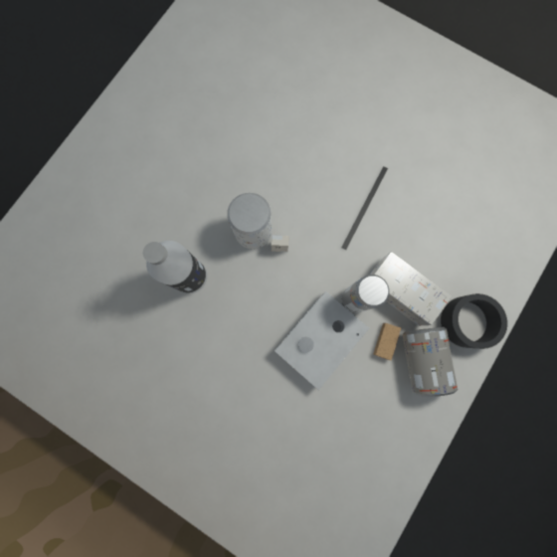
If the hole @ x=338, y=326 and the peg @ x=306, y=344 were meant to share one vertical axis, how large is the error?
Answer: 3 inches
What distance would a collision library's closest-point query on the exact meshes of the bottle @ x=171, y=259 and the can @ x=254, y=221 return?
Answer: 3 inches
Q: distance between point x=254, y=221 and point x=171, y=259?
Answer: 6 inches
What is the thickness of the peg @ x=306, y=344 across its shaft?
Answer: 1 inch
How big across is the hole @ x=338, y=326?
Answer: 1 inch
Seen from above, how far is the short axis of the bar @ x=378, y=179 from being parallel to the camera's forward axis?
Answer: 62 degrees
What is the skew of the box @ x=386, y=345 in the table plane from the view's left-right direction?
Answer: 70 degrees
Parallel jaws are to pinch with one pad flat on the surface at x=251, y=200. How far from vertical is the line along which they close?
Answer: 1 degree
